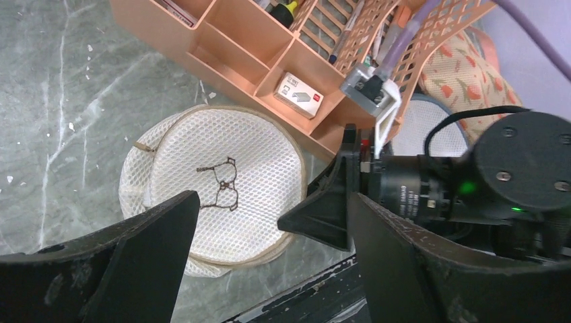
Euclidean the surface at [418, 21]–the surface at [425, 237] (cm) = 18.0
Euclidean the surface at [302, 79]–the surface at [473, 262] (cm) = 31.5
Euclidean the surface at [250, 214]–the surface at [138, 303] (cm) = 20.9
